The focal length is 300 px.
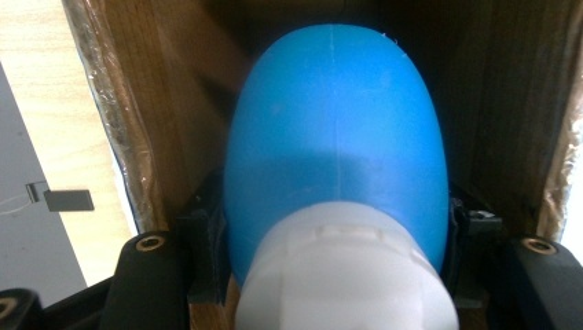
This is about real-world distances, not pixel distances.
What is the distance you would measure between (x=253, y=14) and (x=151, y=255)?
180mm

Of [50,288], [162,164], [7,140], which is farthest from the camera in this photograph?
[50,288]

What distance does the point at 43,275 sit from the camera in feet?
3.63

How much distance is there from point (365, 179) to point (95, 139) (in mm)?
268

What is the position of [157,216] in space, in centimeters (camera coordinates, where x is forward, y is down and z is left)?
(6.7, 1.2, 3.0)

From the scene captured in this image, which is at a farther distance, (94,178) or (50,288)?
(50,288)

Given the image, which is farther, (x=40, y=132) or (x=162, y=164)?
(x=40, y=132)

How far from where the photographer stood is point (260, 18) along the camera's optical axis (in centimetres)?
20.0

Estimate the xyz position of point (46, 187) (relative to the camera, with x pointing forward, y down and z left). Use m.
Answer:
(0.293, 0.022, 0.244)

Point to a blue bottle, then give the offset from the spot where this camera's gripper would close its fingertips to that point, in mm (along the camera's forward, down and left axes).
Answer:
(333,145), offset (-45, -12, 0)

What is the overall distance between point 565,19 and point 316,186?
63 millimetres

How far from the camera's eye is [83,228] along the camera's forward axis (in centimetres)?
29.2

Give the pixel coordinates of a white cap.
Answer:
(344, 274)

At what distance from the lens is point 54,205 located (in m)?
0.28

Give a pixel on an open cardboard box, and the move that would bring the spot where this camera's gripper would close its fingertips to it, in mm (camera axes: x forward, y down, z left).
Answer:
(145, 117), offset (-39, -19, 47)

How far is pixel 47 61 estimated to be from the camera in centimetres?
23.8

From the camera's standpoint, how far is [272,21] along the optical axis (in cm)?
20.1

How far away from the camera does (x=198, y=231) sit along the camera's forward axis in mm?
72

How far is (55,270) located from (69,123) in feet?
3.81

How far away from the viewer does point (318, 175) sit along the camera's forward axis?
0.07m
